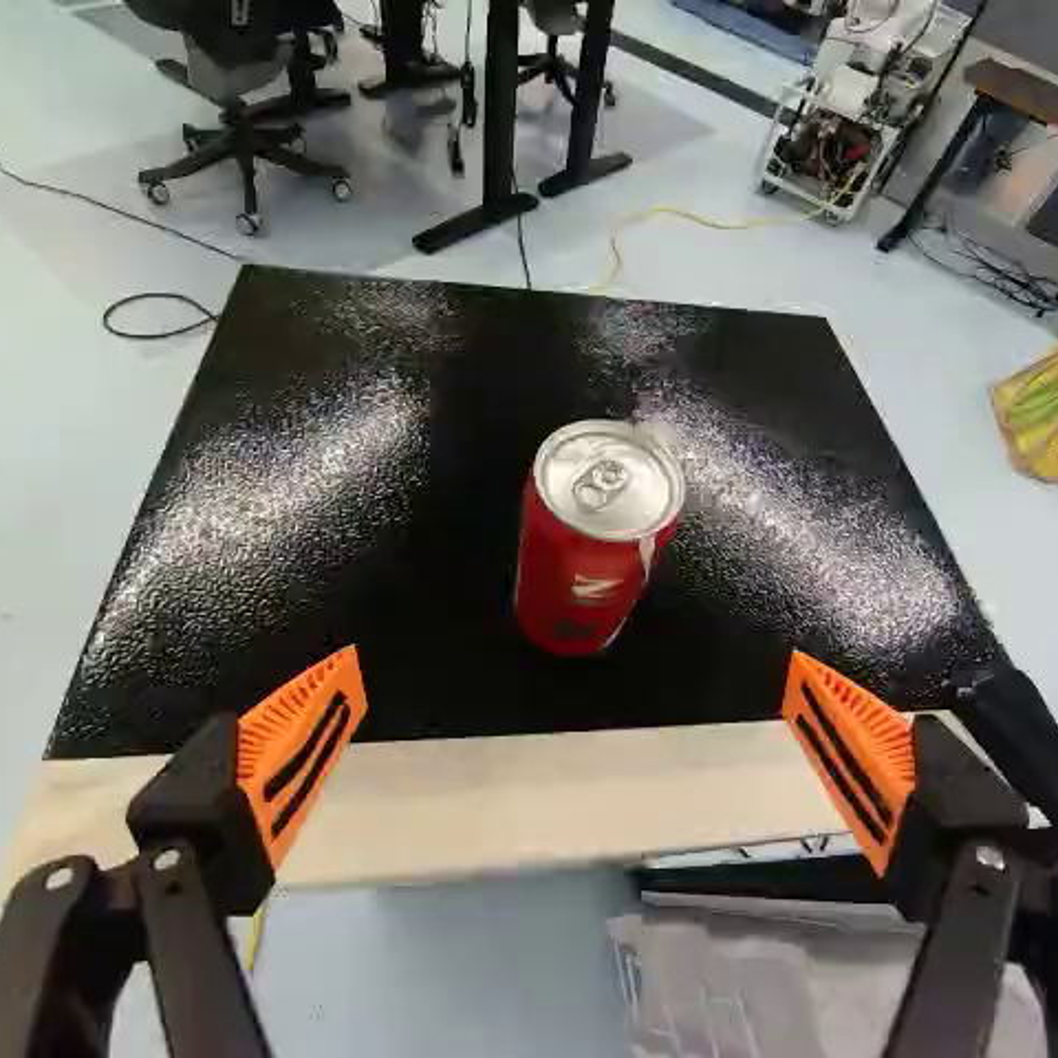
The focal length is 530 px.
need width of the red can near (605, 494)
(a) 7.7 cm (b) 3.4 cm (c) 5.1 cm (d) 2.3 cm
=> (c) 5.1 cm
